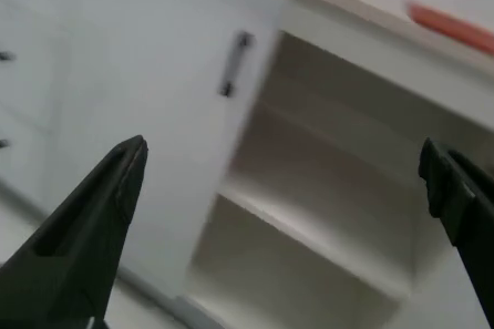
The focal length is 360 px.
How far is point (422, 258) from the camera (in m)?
0.625
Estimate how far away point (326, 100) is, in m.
0.927
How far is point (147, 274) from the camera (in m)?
0.802
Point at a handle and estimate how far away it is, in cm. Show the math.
Location: (244, 39)
Opposite edges: (223, 94), (247, 32)
Size in the image = sqrt((247 - 223)**2 + (94 - 32)**2) = 66 px
Actual size ~ 10.0 cm
Depth = focal length * actual size / size in the image = 360 * 10.0 / 66 = 54.5 cm
